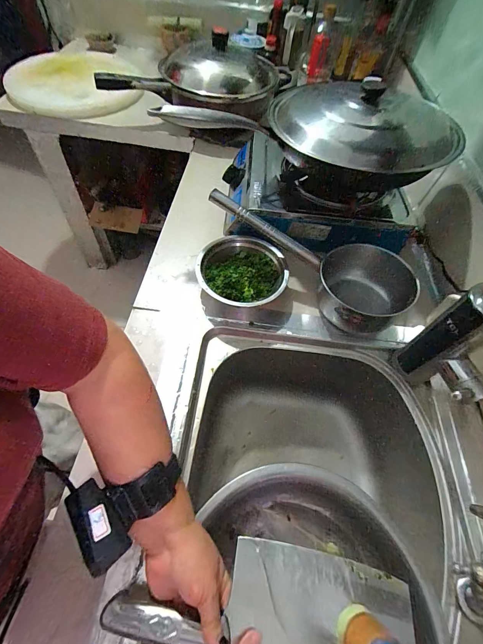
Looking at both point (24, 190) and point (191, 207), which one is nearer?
point (191, 207)

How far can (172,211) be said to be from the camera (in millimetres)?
1114

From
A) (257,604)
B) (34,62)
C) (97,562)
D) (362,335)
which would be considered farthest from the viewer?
(34,62)

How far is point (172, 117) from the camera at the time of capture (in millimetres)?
472

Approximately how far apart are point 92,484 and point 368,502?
355mm

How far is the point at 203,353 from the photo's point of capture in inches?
20.56

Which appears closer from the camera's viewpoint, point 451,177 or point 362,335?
point 362,335

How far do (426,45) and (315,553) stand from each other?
3.840ft

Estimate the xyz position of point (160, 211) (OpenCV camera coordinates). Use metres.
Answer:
(-0.322, -0.444, 1.173)

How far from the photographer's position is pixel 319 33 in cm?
80.7

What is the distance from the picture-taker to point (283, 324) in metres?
0.55

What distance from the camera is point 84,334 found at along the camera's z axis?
26.7cm

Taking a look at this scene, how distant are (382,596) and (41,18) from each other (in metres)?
1.89

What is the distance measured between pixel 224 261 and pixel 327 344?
0.25 m

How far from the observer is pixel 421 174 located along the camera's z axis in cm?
49.8

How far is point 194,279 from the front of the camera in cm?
58.0

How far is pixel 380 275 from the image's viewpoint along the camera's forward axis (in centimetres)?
58.0

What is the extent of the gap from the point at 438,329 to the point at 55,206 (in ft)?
4.71

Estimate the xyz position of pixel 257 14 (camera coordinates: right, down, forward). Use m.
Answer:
(0.057, -1.107, 0.997)

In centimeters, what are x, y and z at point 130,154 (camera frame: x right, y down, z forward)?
(-37.4, -57.4, 98.4)

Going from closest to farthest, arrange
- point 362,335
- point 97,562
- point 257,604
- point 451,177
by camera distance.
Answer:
point 97,562 → point 257,604 → point 362,335 → point 451,177

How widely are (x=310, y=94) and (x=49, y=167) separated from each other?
1.04 m

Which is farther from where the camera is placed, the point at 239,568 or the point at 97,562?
the point at 239,568
